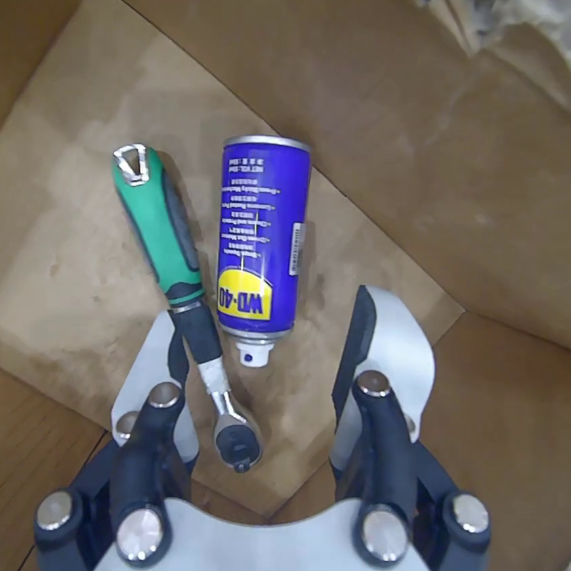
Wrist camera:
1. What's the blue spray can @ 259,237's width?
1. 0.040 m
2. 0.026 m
1.
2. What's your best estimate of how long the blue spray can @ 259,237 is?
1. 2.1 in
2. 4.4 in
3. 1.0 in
2.
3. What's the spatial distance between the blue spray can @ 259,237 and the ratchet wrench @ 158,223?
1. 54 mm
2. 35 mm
1.
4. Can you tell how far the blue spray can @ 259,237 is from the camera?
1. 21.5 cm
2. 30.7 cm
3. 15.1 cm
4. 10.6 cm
3.
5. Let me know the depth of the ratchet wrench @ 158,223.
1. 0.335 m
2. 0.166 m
2.
